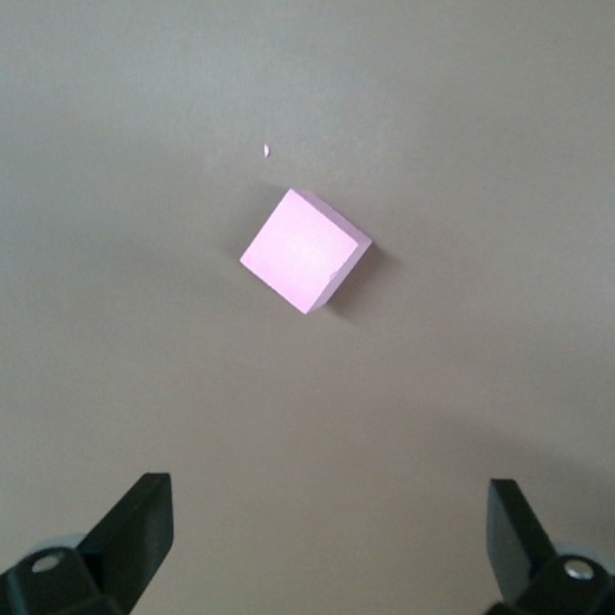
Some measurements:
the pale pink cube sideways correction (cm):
2.9 to the left
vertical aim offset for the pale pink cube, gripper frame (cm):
8.1 up
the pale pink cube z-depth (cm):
36.5
